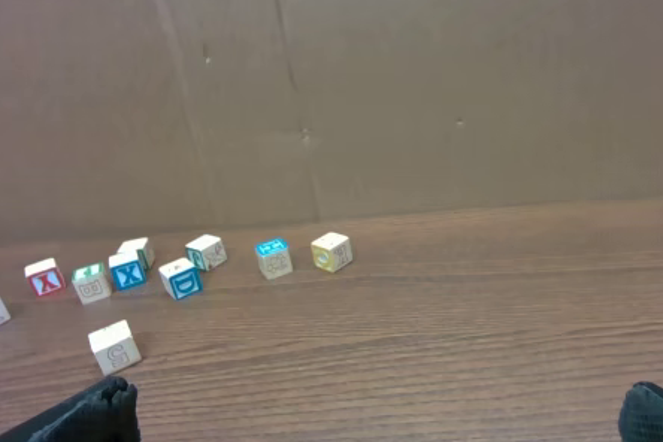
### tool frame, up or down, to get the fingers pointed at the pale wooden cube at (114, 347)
Down.

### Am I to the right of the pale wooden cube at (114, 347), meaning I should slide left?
Yep

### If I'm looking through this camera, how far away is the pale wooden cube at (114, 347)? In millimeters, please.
Around 400 millimeters.

